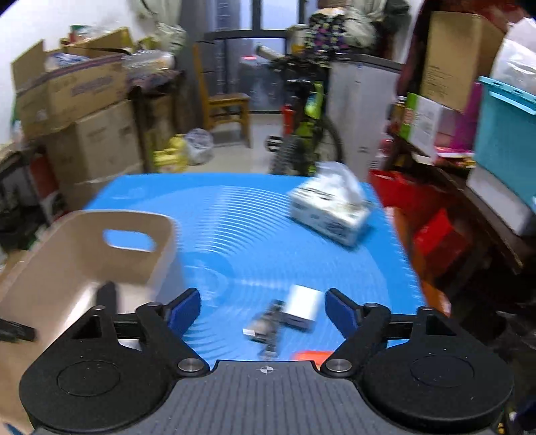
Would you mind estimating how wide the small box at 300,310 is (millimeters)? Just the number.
40

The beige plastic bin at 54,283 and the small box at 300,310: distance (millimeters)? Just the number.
333

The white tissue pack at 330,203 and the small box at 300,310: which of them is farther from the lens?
white tissue pack

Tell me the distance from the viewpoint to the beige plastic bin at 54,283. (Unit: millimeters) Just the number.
247

